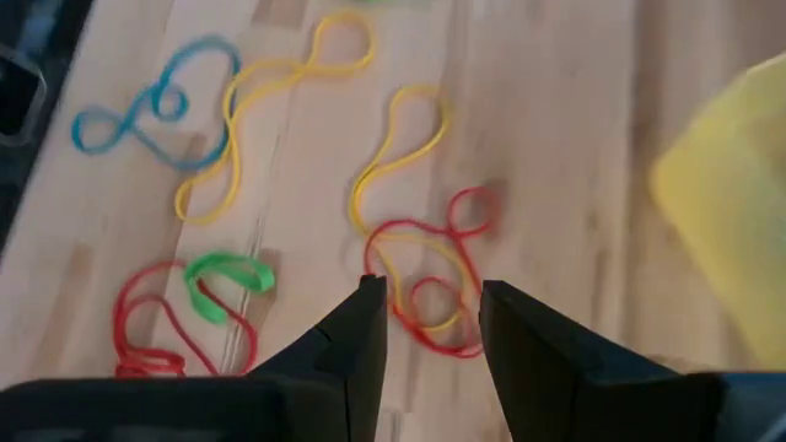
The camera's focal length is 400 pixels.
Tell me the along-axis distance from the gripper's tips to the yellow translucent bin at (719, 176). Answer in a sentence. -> The forward distance from the fingertips along the approach axis to the yellow translucent bin at (719, 176) is 3.7 inches.
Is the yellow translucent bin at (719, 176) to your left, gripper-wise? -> no
